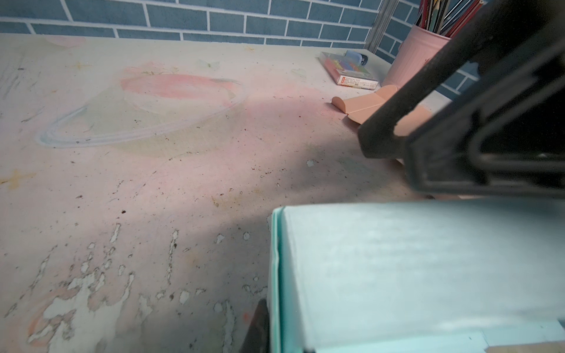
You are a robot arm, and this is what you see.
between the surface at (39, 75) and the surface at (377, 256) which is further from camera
the surface at (39, 75)
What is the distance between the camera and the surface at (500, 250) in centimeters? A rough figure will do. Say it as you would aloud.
seven centimetres
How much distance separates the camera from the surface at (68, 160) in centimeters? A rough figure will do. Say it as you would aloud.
twenty centimetres
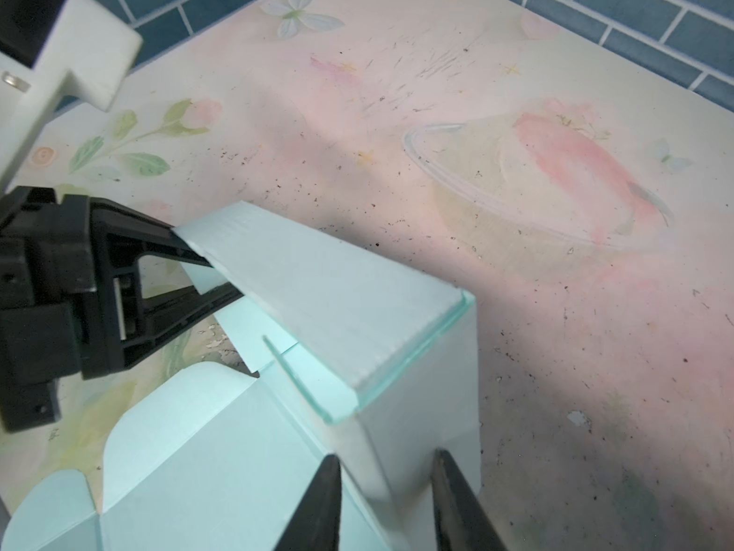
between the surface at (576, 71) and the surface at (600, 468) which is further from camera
the surface at (576, 71)
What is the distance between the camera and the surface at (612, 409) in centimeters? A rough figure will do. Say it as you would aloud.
twenty-three centimetres
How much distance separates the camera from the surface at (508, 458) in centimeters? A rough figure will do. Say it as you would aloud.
twenty-two centimetres
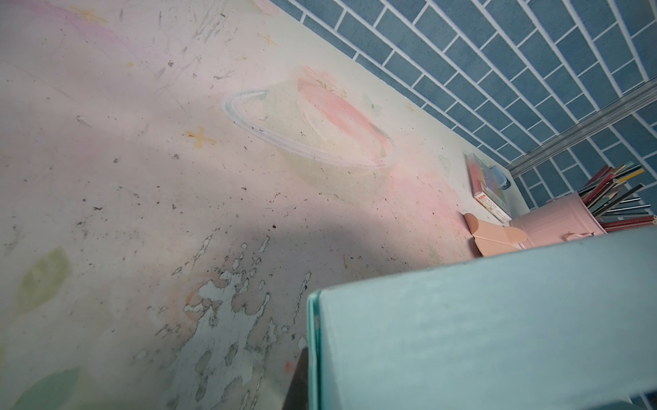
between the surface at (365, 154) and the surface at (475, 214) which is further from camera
the surface at (475, 214)
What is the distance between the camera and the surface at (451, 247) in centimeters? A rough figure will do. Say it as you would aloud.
thirty-four centimetres
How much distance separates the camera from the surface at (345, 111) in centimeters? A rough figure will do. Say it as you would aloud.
thirty-six centimetres
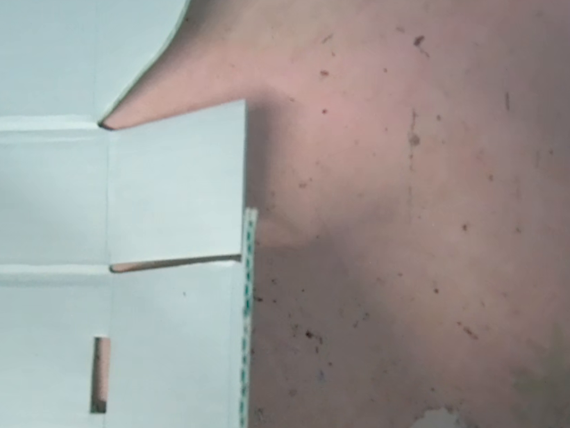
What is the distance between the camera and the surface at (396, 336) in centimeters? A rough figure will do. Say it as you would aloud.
thirteen centimetres
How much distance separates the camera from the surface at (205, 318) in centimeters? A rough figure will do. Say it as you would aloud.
twelve centimetres
